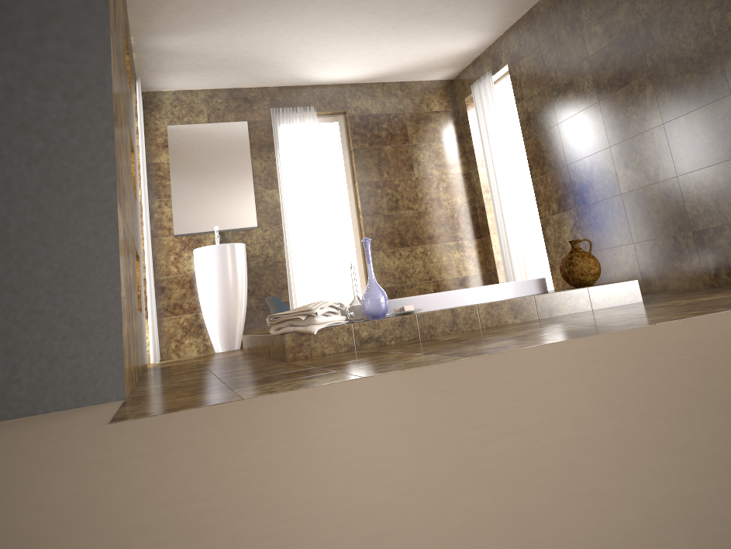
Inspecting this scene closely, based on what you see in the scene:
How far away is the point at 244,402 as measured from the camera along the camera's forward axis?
1843 mm

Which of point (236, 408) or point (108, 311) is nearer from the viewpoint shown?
point (236, 408)

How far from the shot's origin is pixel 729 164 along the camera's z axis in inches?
152

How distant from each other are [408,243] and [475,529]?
633 cm

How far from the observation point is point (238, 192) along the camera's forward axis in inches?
255

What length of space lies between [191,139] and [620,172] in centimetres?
391

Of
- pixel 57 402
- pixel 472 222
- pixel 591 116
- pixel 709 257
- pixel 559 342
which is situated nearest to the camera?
pixel 559 342

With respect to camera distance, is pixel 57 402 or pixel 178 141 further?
pixel 178 141

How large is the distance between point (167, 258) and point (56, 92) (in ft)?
12.6

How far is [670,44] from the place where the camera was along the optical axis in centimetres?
408

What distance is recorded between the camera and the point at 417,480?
79cm

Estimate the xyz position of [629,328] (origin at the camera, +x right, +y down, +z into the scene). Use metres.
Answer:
(0.86, 0.17, 2.26)

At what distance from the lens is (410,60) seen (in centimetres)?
643

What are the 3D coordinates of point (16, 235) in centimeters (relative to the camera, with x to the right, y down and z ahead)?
(-124, -14, 244)

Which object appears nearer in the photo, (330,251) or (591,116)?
(591,116)

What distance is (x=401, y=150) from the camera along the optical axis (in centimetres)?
697

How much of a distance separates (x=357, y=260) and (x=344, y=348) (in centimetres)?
353

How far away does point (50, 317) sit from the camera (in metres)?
2.45

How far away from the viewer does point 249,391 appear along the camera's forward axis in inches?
82.7

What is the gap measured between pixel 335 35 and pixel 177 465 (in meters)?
5.01

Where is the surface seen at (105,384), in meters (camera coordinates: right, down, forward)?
(-0.91, 0.37, 2.49)

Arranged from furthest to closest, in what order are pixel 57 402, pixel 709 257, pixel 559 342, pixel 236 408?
pixel 709 257
pixel 57 402
pixel 559 342
pixel 236 408

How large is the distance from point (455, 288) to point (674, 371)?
5.75 metres
